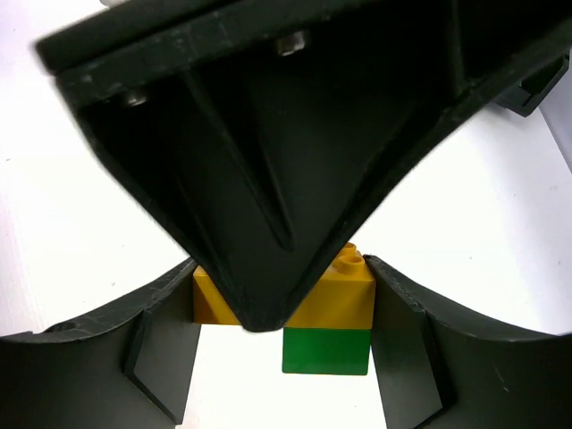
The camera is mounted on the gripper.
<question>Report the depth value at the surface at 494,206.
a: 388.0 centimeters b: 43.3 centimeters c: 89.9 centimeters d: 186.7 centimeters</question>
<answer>b</answer>
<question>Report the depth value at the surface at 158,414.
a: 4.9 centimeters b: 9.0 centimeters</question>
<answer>b</answer>
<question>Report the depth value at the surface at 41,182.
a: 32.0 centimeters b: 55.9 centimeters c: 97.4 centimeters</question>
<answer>a</answer>
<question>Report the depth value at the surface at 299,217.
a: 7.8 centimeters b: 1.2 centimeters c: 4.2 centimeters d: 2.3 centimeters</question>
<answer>a</answer>
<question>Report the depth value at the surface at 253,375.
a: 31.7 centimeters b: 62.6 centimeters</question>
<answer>a</answer>
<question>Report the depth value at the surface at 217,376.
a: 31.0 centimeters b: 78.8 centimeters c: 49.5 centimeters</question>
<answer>a</answer>
